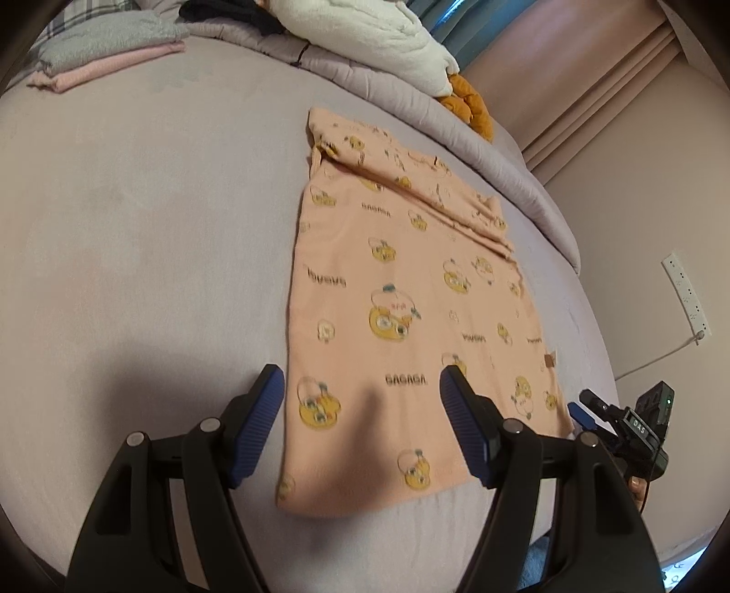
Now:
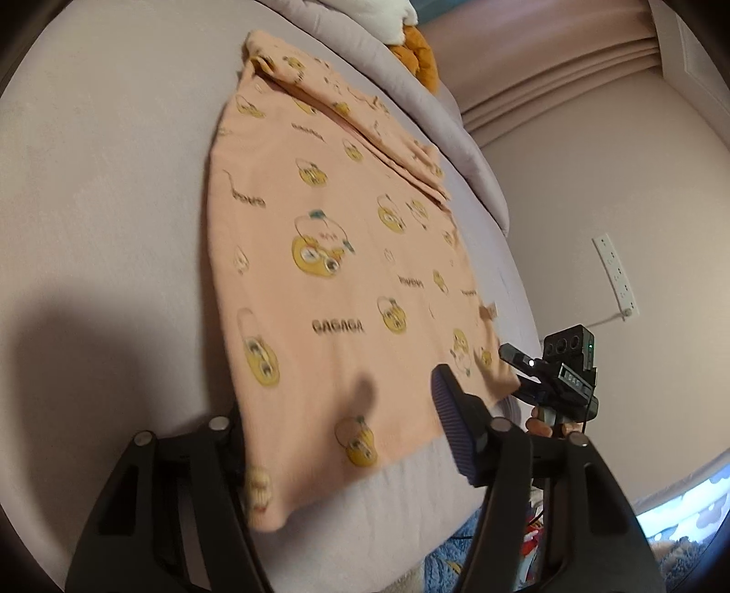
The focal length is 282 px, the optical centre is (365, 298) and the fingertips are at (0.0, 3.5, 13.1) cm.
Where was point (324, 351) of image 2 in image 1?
[393, 399]
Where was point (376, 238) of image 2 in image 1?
[441, 302]
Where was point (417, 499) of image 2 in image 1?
[464, 523]
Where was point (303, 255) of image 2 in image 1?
[378, 323]
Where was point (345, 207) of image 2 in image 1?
[412, 278]
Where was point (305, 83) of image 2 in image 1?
[367, 164]
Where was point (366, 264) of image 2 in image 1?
[431, 326]
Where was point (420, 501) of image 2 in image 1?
[468, 525]
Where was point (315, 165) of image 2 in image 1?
[384, 242]
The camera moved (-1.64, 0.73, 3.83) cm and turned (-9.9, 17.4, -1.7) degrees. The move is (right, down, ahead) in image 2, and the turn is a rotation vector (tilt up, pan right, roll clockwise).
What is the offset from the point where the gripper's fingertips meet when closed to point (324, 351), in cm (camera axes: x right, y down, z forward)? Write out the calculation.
Same point in image 1: (393, 399)
Lens distortion: too large to triangulate
Estimated depth ≈ 13.5 cm
Right of the camera = (x − centre x) × depth / focal length = (324 − 365) × 13.5 / 282 = -2.0 cm
Down from the camera = (y − centre y) × depth / focal length = (351 − 298) × 13.5 / 282 = 2.5 cm
Offset = (right, down, depth) − fingertips = (-2.0, 2.5, 13.5) − (0.0, 3.5, 13.1) = (-2.0, -1.0, 0.4) cm
Between the fingers? maybe
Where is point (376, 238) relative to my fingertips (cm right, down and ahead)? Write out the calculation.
Same point in image 1: (441, 302)
Lens distortion: too large to triangulate
Estimated depth ≈ 21.6 cm
Right of the camera = (x − centre x) × depth / focal length = (376 − 365) × 21.6 / 282 = 0.8 cm
Down from the camera = (y − centre y) × depth / focal length = (238 − 298) × 21.6 / 282 = -4.6 cm
Offset = (right, down, depth) − fingertips = (0.8, -4.6, 21.6) − (0.0, 3.5, 13.1) = (0.8, -8.1, 8.5) cm
Between the fingers? no
